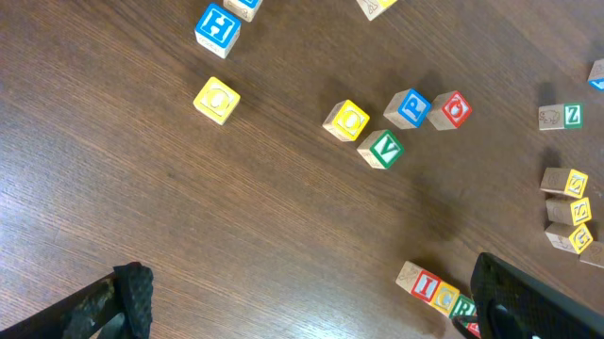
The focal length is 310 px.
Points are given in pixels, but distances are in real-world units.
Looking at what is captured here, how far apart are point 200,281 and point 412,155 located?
26.7cm

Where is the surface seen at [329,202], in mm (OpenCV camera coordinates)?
(30, 36, 333)

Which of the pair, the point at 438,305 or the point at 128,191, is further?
the point at 438,305

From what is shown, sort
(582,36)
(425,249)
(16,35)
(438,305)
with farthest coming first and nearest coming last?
(582,36) > (425,249) > (438,305) > (16,35)

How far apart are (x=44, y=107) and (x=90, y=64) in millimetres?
54

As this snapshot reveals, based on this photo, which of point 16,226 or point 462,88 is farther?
point 462,88

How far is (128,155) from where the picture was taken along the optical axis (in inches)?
11.12

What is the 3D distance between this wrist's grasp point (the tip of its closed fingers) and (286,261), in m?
0.24

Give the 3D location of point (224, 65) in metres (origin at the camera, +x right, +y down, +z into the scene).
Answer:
(-0.076, -0.102, 0.298)

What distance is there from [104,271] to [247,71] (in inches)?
9.23

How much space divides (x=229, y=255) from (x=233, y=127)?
12.9 centimetres

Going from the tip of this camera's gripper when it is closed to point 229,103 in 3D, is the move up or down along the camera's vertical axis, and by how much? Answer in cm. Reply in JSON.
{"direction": "up", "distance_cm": 9.4}

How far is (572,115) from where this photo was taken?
0.37m

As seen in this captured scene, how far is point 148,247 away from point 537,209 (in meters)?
0.47

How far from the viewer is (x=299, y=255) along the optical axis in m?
0.33

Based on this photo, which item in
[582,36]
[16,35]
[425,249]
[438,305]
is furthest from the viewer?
[582,36]

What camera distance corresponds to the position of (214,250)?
0.31 metres

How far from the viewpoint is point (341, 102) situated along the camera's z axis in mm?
329

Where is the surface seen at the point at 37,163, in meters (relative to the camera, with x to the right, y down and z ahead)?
(-0.232, -0.006, 0.265)

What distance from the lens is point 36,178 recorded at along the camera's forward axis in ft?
0.87

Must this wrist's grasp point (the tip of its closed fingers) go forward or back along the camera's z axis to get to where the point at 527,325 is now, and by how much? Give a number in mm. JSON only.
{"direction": "back", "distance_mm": 28}

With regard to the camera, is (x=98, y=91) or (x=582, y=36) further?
(x=582, y=36)

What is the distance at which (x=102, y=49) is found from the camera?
0.893ft

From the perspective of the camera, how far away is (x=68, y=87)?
26.7 centimetres

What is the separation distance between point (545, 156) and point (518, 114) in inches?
2.88

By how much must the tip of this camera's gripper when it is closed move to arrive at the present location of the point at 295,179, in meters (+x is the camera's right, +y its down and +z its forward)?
(-0.006, -0.024, 0.227)

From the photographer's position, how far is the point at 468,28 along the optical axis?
365mm
